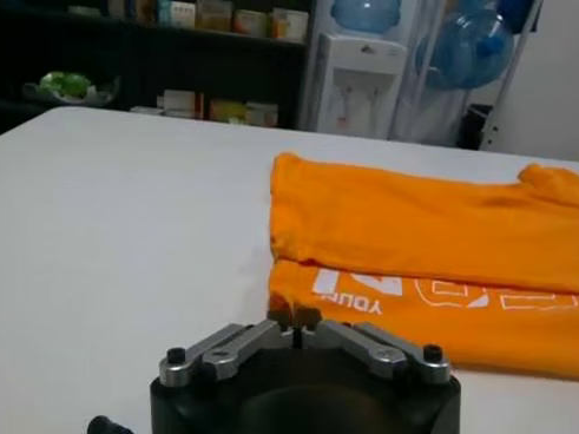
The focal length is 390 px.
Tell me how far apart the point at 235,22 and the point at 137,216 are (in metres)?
1.52

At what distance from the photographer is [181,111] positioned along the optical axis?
5.667ft

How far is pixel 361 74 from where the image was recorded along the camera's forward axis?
4.824ft

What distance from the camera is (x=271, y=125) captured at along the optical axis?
1.76 meters

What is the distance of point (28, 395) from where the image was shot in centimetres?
17.0

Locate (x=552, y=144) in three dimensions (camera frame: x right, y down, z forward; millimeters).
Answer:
(1317, -362, 2010)

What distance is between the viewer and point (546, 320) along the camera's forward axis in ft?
0.88

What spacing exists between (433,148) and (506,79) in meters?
1.17

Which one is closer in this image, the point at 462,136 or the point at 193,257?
the point at 193,257

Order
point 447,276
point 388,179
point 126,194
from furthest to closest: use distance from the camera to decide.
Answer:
point 388,179
point 126,194
point 447,276

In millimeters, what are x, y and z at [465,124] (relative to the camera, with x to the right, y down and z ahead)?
(818, -431, 1860)

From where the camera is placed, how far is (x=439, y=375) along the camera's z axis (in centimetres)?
15.7

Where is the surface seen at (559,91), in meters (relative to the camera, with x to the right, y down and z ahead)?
(1.268, -0.589, 1.890)

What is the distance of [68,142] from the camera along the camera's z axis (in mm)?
445

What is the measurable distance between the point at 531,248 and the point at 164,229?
0.32 meters

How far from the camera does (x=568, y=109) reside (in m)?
1.93

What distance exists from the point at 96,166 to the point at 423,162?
41.5 centimetres

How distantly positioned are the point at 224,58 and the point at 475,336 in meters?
1.74

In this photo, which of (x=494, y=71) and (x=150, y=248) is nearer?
(x=150, y=248)

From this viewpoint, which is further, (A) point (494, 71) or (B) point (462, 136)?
(B) point (462, 136)

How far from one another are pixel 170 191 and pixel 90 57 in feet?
5.57

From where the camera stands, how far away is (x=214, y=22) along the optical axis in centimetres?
159.6

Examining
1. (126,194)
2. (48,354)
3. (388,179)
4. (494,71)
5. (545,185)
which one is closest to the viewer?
(48,354)
